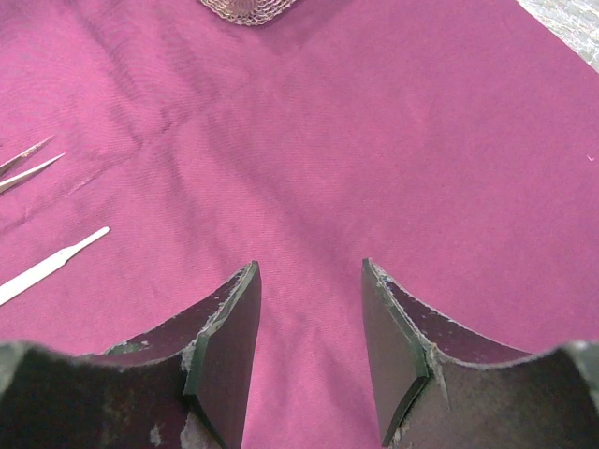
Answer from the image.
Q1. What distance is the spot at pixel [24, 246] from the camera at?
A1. 26.5 centimetres

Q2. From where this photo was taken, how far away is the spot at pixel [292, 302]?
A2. 25.8 centimetres

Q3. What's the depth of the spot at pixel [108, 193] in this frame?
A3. 27.6 centimetres

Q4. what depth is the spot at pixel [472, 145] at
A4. 29.3 centimetres

